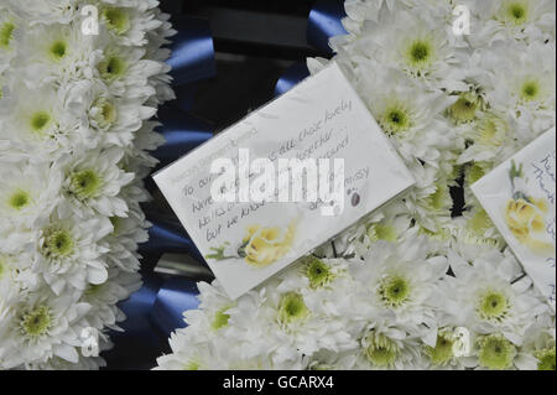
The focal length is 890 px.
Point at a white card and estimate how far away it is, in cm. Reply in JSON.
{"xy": [275, 143], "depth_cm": 41.5}
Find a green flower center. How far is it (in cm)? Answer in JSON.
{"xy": [495, 352], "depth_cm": 40.4}
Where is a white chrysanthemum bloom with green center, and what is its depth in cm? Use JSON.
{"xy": [410, 47], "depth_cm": 42.1}
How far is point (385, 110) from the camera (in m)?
0.42
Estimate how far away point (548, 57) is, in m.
0.40
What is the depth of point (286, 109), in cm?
41.6
